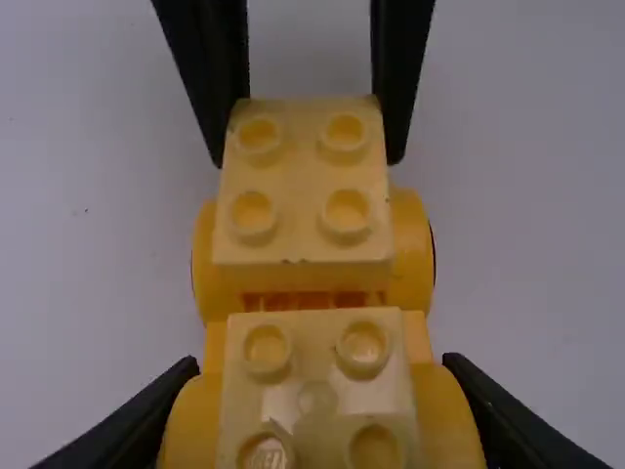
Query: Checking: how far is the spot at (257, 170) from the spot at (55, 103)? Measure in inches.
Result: 5.4
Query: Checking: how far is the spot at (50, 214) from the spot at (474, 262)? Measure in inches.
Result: 5.6
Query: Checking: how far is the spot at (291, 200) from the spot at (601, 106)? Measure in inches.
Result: 6.1
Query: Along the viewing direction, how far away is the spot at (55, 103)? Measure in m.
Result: 0.159
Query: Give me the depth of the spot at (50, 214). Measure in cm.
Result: 12.9
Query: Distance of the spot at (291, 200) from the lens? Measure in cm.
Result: 7.0
